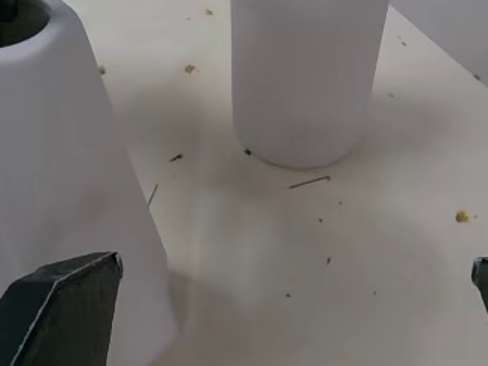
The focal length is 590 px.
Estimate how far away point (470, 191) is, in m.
0.32
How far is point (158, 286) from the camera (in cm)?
22.4
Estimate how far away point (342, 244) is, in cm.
30.1
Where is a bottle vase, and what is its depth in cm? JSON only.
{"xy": [311, 21], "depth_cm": 26.1}
